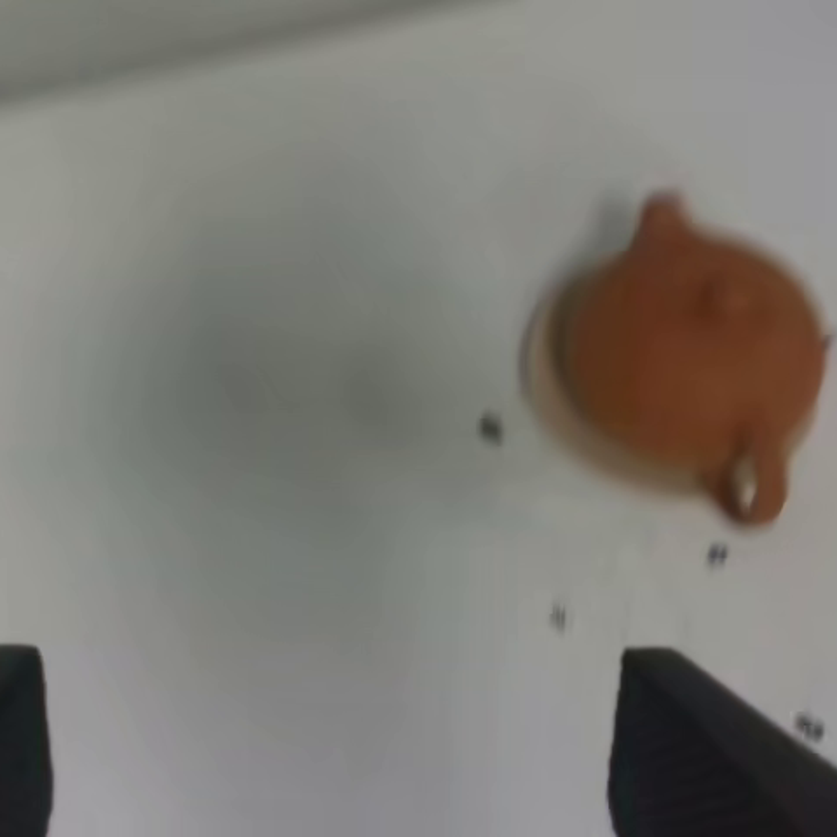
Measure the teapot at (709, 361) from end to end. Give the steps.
True span ≈ 9.3 cm
Opposite edges: (583, 278), (807, 427)
Span in the image = √((807 − 583)² + (427 − 278)²) = 269 px
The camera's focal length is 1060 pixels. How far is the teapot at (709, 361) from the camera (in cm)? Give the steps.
Distance from the camera = focal length × true span / span in the image = 1060 × 9.3 / 269 = 36.6 cm
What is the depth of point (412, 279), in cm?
43.4
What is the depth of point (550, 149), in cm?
44.9
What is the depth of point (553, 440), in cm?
40.8
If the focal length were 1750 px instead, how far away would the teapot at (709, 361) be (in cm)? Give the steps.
Distance from the camera = focal length × true span / span in the image = 1750 × 9.3 / 269 = 60.5 cm
